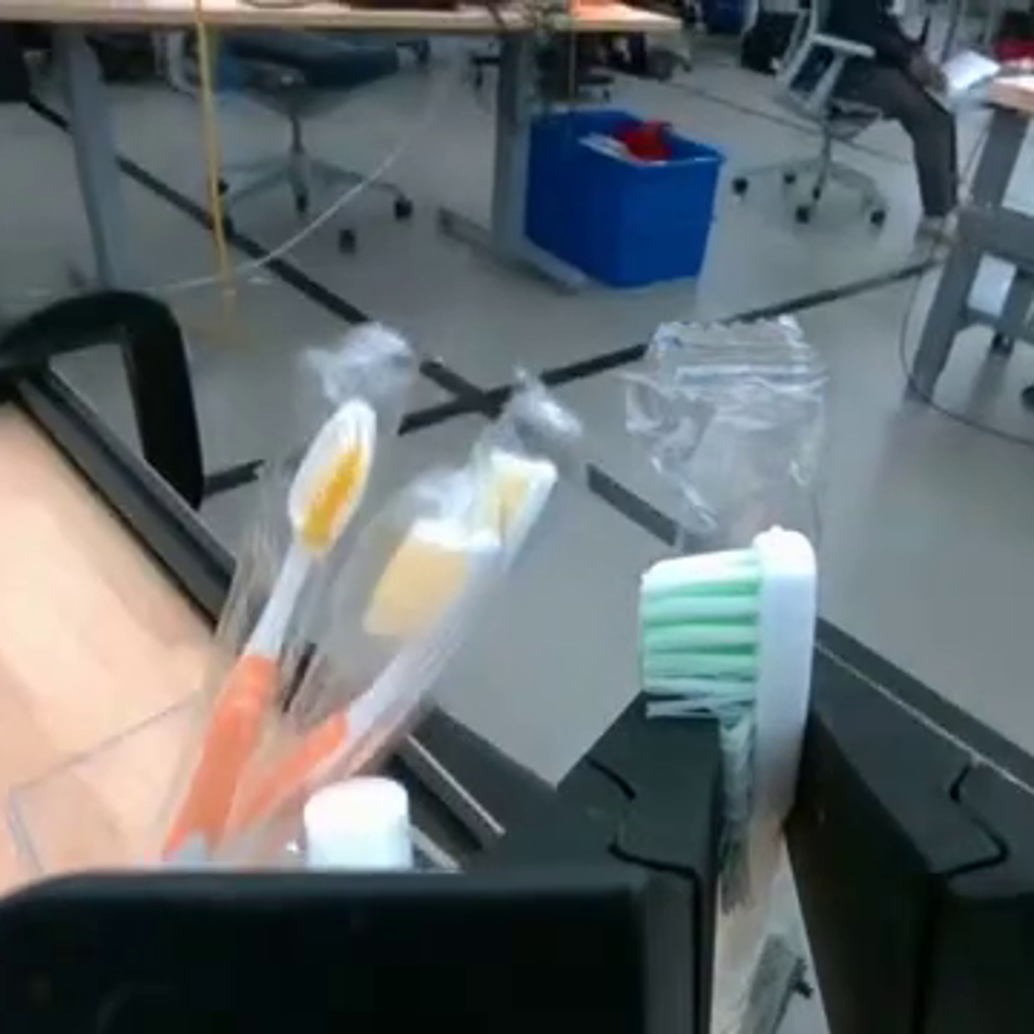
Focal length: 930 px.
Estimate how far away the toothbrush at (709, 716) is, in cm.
8.6
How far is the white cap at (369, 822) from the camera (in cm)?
18.4
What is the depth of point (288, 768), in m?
0.201
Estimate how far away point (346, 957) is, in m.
0.035
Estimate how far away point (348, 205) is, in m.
3.116
